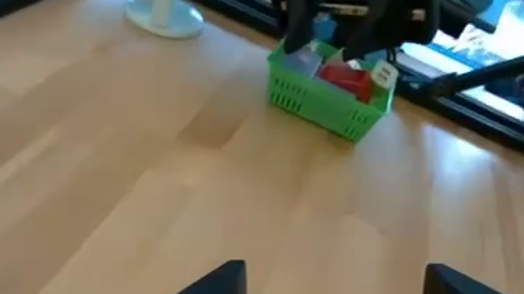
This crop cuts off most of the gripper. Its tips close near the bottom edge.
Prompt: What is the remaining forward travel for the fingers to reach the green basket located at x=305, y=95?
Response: 0.448 m

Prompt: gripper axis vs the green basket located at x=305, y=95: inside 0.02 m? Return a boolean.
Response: true

